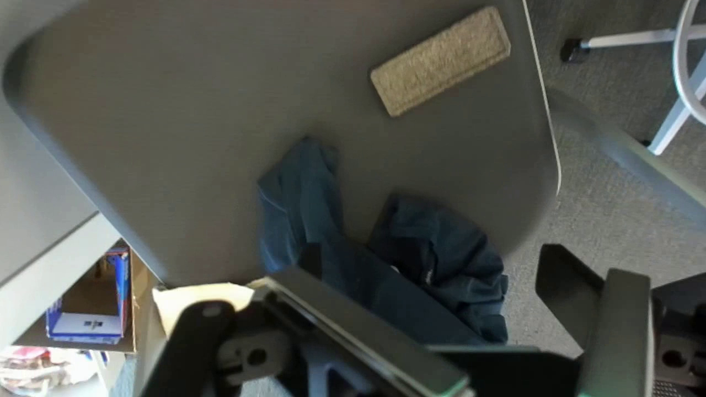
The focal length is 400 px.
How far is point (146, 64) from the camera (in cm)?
38.3
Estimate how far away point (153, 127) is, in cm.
40.4
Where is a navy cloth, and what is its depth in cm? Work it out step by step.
Position in the image: (437, 296)
Edges: (258, 190), (501, 303)
Size in the image = √((501 - 258)² + (303 - 190)²) = 268 px
True size ≈ 29.2 cm
Depth = focal length × true size / size in the image = 400 × 29.2 / 268 = 43.6 cm
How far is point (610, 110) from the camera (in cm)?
101.6
